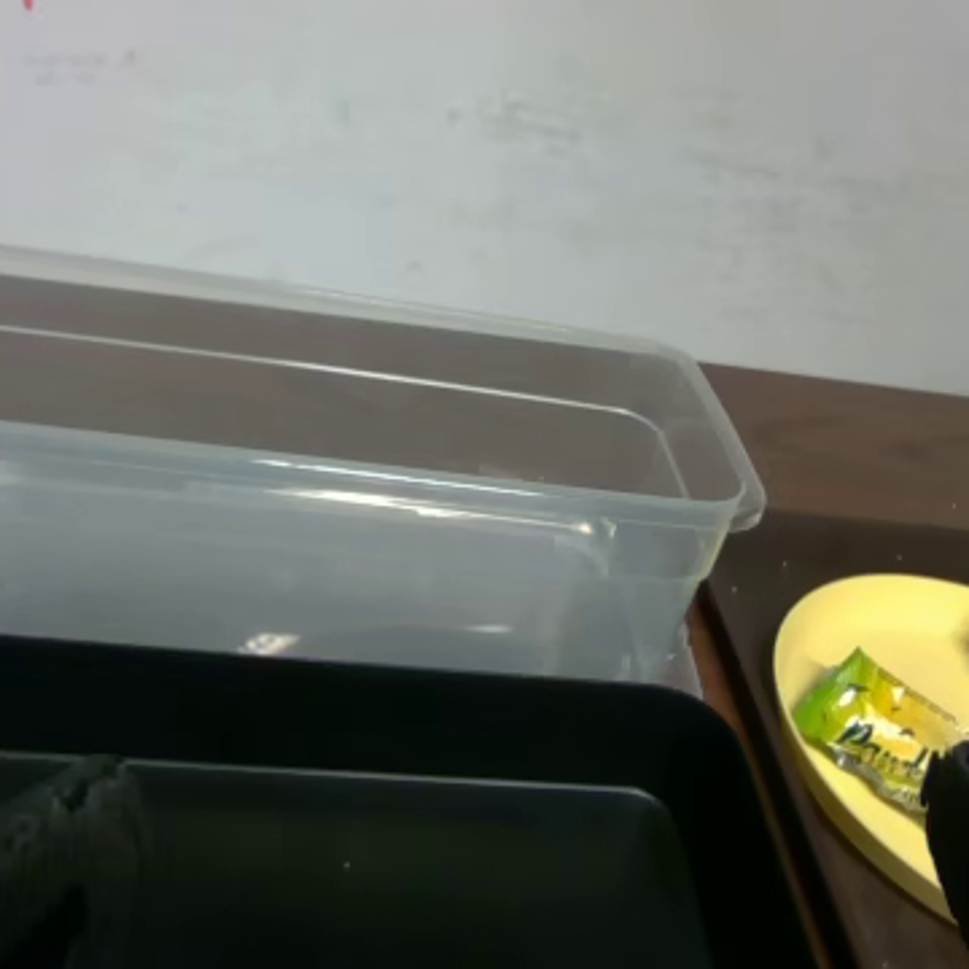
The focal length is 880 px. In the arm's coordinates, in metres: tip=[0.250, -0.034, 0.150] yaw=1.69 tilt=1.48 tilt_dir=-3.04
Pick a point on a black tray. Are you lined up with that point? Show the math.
Black tray: pixel (257, 781)
Spot straight below the gripper: below the image
Gap right in the image ≈ -0.053 m
Gap up in the image ≈ 0.118 m
Image right, in the arm's axes = (cos(yaw), sin(yaw)) = (cos(1.69), sin(1.69)) = (-0.119, 0.993)
Image up, in the arm's axes = (-sin(yaw), cos(yaw)) = (-0.993, -0.119)
Move = gap right × image right + gap up × image up = -0.053 × (-0.119, 0.993) + 0.118 × (-0.993, -0.119) = (-0.111, -0.067) m
New position = tip + move = (0.250, -0.034) + (-0.111, -0.067) = (0.139, -0.101) m
Distance to move = √((-0.111)² + (-0.067)²) = 0.130 m
Lined up (within 0.02 m)? 0.130 ≥ 0.02, so no
